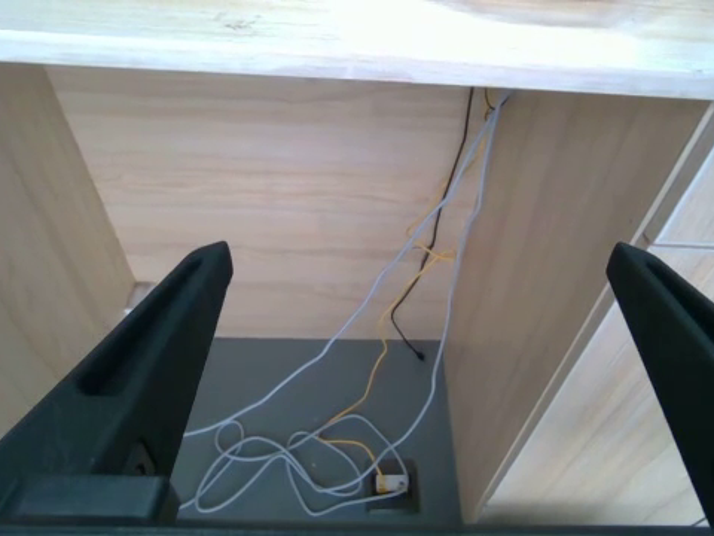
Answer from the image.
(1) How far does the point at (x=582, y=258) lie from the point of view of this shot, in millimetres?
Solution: That's 548 mm.
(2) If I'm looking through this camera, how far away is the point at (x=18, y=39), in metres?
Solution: 0.298 m, roughly.
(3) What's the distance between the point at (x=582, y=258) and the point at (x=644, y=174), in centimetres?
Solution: Estimated: 13.5 cm.
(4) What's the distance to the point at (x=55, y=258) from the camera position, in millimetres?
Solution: It's roughly 880 mm from the lens.
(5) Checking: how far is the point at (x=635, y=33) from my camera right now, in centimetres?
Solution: 33.8 cm or so.
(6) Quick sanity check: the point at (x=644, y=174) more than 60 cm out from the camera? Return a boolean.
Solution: false
